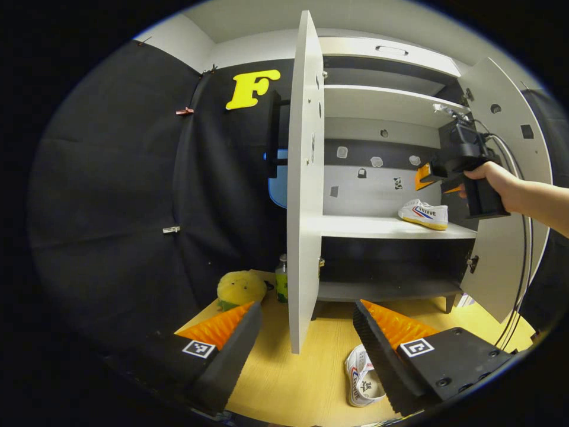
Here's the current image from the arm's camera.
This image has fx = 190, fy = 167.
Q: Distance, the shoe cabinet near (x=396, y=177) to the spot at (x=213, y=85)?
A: 112.1 cm.
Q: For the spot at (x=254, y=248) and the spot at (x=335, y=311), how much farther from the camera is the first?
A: 35.8 cm.
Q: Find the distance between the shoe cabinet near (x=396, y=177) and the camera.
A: 61.6 cm.
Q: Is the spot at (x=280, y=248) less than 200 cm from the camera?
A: Yes.
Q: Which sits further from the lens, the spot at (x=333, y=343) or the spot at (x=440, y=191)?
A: The spot at (x=440, y=191).
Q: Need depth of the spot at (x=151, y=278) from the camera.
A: 69.2 cm.
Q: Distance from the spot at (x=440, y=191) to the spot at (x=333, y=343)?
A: 72.6 cm.
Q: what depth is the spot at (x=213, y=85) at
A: 80.9 cm.
